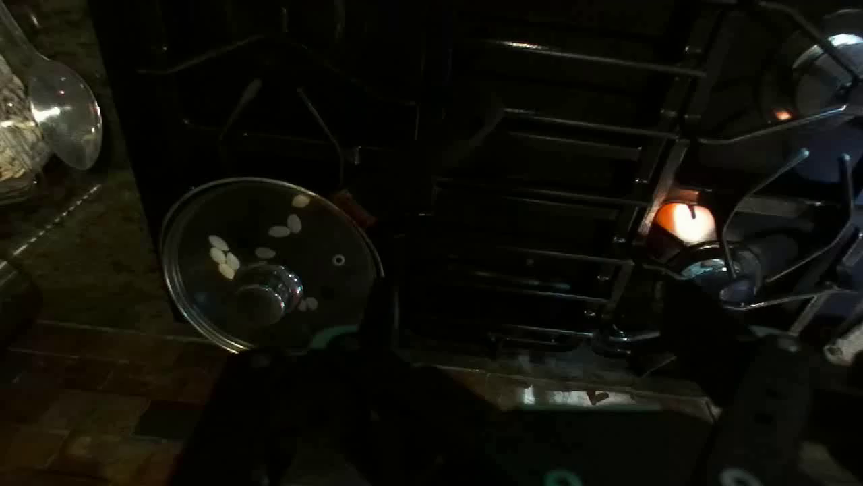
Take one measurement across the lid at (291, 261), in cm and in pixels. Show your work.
True span ≈ 19.5 cm
Edges: (162, 269), (377, 257)
Span in the image = √((377 − 162)² + (269 − 257)²) = 215 px
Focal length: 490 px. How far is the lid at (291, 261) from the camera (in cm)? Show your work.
Depth = focal length × true span ÷ span in the image = 490 × 19.5 ÷ 215 = 44.4 cm
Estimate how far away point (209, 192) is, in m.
0.411
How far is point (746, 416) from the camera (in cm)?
8.5
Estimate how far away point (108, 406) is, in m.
0.571
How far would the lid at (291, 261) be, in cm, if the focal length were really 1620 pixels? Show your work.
Depth = focal length × true span ÷ span in the image = 1620 × 19.5 ÷ 215 = 146.9 cm
